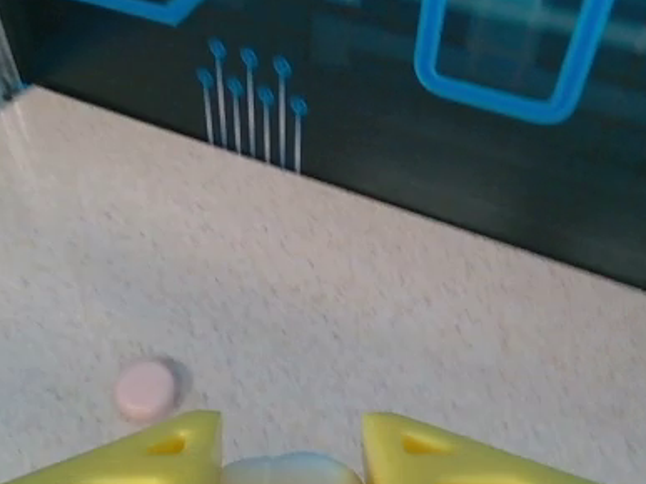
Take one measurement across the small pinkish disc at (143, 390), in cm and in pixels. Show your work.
Physical size ≈ 4.7 cm
Endpoints: (116, 390), (176, 390)
Apparent size = 176 − 116 = 60 px
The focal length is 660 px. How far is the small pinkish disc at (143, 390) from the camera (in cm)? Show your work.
Depth = focal length × physical size ÷ apparent size = 660 × 4.7 ÷ 60 = 51.7 cm
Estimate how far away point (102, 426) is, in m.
0.500
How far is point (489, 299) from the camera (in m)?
0.580
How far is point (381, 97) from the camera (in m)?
0.598
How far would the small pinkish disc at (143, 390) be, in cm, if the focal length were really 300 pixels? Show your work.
Depth = focal length × physical size ÷ apparent size = 300 × 4.7 ÷ 60 = 23.5 cm
